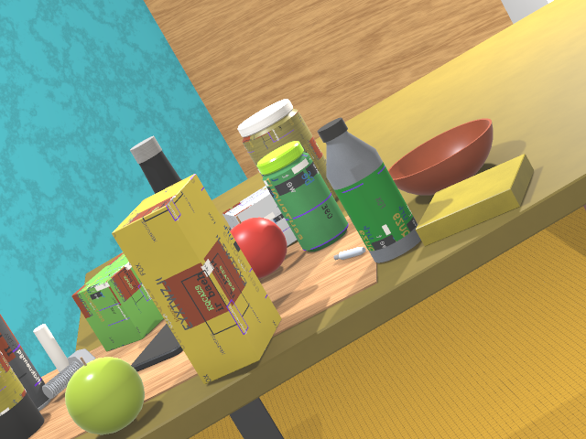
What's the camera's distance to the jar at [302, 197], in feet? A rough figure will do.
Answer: 5 ft
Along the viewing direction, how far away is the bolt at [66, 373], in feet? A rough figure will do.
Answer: 5 ft
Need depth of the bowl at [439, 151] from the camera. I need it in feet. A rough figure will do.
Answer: 5 ft
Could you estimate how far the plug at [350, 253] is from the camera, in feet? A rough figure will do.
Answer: 5 ft
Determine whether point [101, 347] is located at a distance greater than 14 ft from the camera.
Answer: nope
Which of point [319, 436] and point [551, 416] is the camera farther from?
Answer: point [319, 436]
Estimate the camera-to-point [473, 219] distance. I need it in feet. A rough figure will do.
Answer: 4 ft
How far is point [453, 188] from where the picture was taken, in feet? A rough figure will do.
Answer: 5 ft
